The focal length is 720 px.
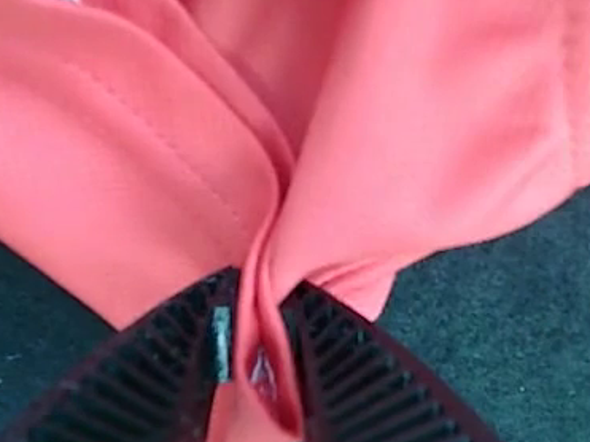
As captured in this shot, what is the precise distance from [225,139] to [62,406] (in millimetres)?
54

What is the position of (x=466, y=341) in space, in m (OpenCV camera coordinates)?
(0.034, 0.023, 0.144)

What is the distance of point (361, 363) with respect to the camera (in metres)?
0.10

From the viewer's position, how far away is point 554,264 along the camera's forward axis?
134 mm

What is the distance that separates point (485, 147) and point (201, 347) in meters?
0.06

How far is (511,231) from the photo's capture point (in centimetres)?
13.0

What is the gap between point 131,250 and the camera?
13.7cm

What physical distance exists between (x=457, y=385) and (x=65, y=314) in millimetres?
80

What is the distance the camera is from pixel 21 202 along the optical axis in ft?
0.42

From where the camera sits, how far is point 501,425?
155mm

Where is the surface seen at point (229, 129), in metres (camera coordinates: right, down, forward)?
(-0.012, -0.016, 0.127)

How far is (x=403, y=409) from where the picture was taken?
9.5 centimetres

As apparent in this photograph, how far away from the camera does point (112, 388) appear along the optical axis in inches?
3.84

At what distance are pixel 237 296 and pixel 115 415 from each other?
0.04 m

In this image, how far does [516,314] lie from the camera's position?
140 millimetres

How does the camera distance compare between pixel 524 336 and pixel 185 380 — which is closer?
pixel 185 380

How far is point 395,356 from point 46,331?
7.6cm

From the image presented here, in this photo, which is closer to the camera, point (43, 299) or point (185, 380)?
point (185, 380)

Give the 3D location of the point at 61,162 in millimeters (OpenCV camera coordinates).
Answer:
(-42, -10, 128)

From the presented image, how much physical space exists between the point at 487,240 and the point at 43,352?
0.09 m
